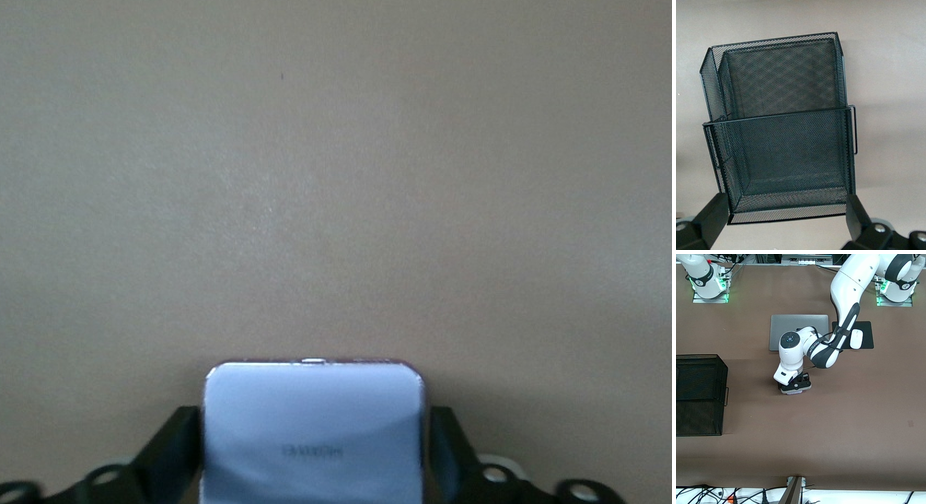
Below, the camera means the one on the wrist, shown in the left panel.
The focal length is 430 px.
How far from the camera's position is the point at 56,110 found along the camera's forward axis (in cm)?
17.7

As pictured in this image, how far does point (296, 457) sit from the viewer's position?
121 mm

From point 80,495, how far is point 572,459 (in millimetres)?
167

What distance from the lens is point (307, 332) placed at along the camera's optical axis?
0.552 ft

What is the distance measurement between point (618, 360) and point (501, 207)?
77mm

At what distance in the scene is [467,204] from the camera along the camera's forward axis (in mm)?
174

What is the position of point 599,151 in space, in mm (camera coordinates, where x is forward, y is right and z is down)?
(178, 112, -43)

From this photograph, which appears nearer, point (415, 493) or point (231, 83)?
point (415, 493)

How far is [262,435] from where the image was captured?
123mm

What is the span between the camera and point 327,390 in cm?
12.5

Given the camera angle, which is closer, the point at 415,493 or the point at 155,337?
the point at 415,493

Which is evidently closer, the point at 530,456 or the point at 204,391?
the point at 204,391

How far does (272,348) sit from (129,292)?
0.201 feet

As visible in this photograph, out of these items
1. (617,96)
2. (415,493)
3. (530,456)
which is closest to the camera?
(415,493)

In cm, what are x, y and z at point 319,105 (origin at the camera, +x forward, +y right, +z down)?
(18.1, -0.7, -6.2)

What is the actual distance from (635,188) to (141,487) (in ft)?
0.687

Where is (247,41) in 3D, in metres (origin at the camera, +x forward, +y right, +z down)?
(0.183, -0.038, -0.090)

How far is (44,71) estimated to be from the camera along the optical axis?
7.04 inches

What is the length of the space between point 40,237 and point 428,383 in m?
0.165

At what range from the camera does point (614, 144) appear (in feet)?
0.587

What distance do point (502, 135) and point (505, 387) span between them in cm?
10.4

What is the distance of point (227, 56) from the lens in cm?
18.2

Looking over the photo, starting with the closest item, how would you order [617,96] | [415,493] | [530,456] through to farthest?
1. [415,493]
2. [530,456]
3. [617,96]
